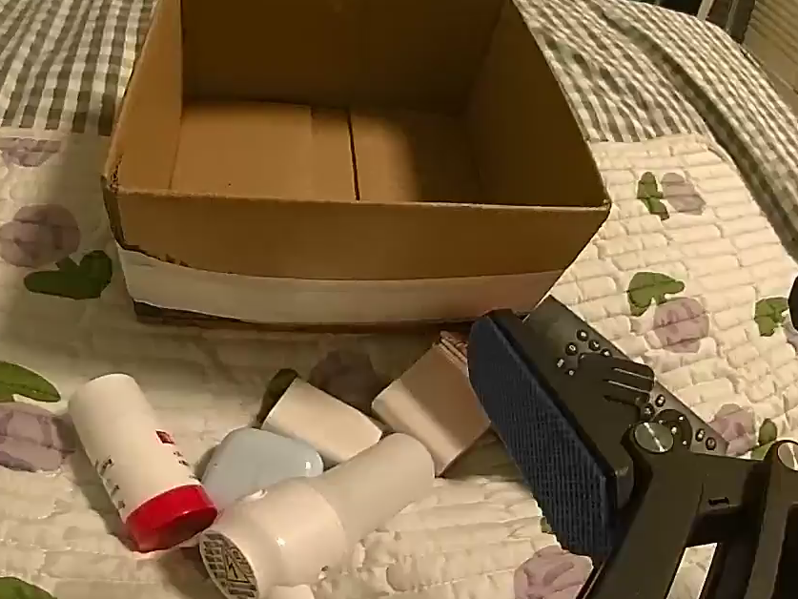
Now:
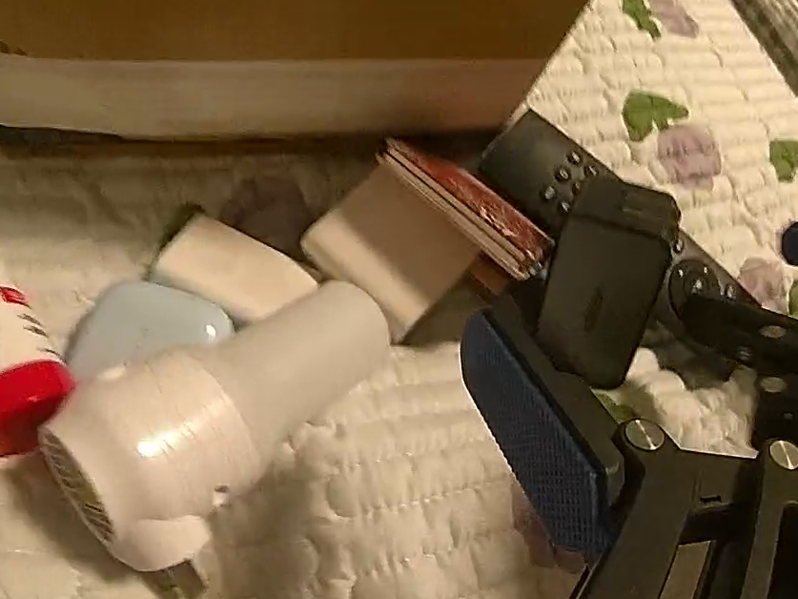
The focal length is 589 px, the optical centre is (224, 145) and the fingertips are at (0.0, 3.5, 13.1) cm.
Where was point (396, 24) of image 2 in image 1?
[453, 257]
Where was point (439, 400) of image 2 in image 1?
[465, 516]
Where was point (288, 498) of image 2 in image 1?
[360, 579]
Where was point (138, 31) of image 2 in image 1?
[266, 258]
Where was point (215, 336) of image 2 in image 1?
[312, 470]
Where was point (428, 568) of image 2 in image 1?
out of view
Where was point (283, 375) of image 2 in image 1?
[364, 497]
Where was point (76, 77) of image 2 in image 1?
[219, 283]
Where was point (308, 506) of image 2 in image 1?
[373, 584]
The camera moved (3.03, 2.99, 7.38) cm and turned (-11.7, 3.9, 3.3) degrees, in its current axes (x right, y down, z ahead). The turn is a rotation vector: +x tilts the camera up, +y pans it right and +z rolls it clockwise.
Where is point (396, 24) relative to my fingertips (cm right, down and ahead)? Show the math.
Match in image 1: (453, 257)
Lens distortion: too large to triangulate
Depth ≈ 17.2 cm
Right of the camera ≈ 5.2 cm
Down from the camera ≈ -3.7 cm
From the fingertips = (right, down, depth) - fingertips = (5.2, -3.7, 17.2) - (0.0, 3.5, 13.1) = (5.2, -7.2, 4.1) cm
Would closing now pinch that exact spot? no
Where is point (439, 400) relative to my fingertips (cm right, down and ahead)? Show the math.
Match in image 1: (465, 516)
Lens distortion: too large to triangulate
Depth ≈ 16.3 cm
Right of the camera ≈ 6.7 cm
Down from the camera ≈ 7.9 cm
From the fingertips = (right, down, depth) - fingertips = (6.7, 7.9, 16.3) - (0.0, 3.5, 13.1) = (6.7, 4.4, 3.2) cm
Would closing now pinch that exact spot? no
